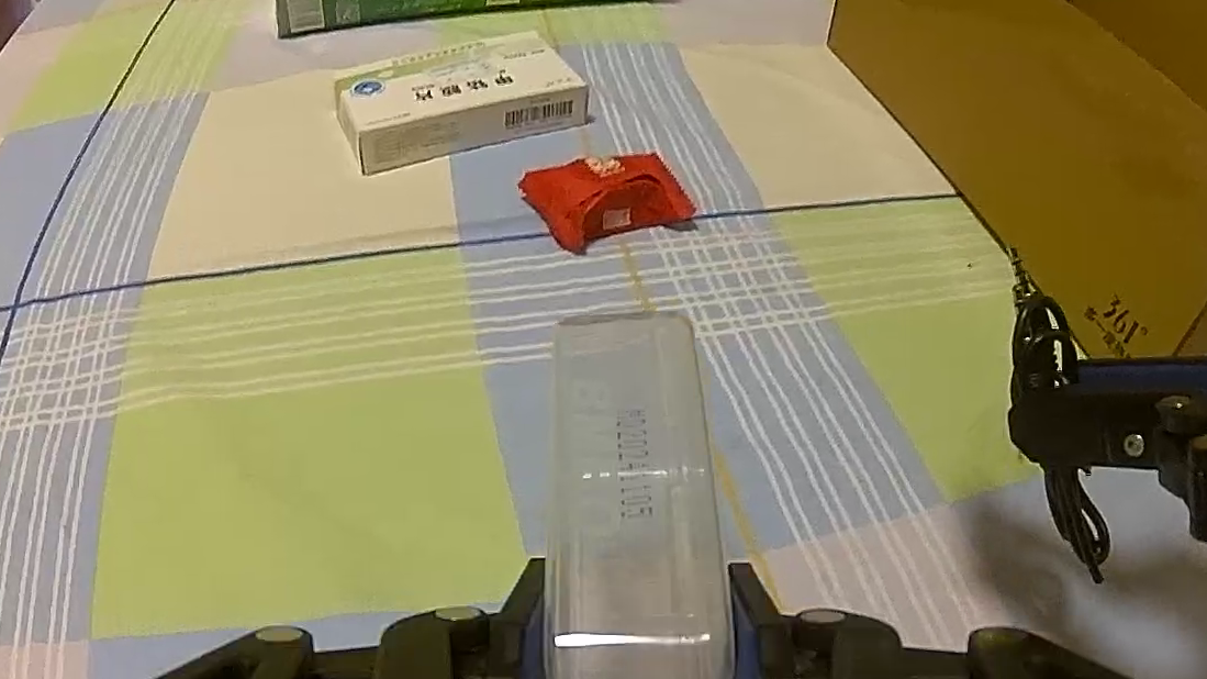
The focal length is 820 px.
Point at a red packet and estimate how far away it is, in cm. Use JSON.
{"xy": [583, 199], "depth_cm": 34.3}
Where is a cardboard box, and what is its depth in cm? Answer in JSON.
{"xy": [1187, 185], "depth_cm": 25.8}
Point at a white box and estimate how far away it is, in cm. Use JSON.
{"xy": [492, 90], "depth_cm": 38.4}
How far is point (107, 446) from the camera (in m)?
0.253
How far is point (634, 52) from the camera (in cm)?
47.3
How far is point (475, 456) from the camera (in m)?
0.270
